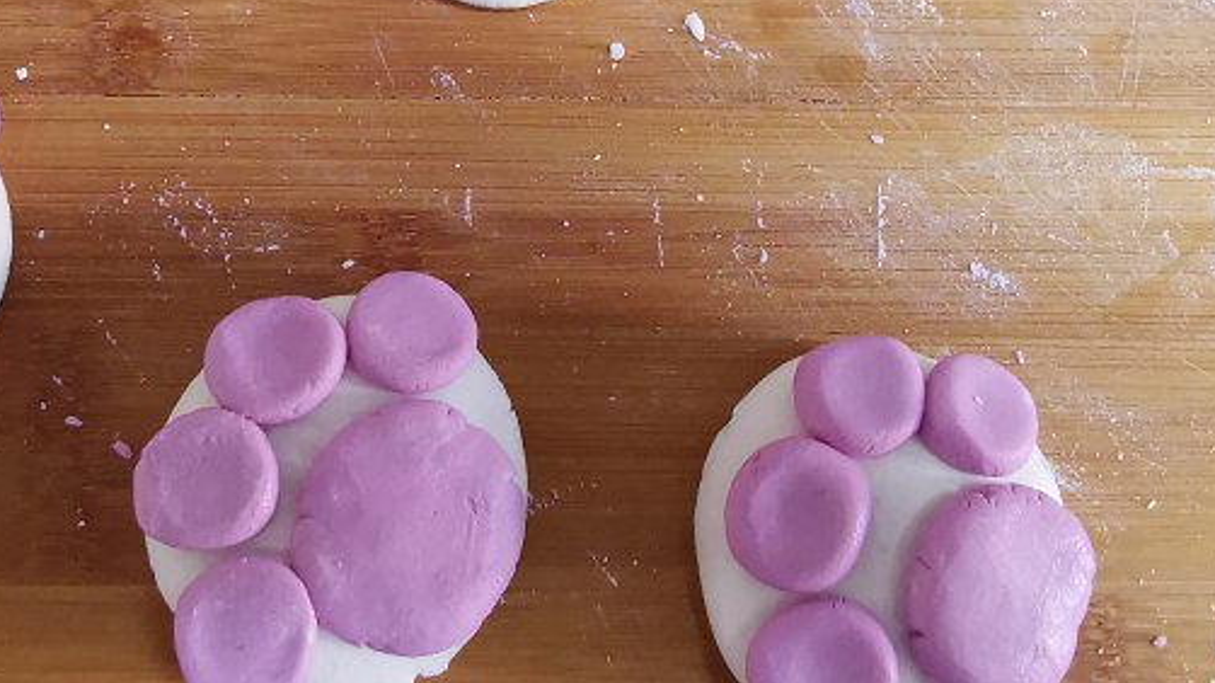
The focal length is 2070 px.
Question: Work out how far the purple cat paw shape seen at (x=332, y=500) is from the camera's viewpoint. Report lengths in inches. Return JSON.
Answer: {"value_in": 10.5}

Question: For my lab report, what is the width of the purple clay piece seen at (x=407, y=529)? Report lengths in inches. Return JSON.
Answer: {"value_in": 1.2}

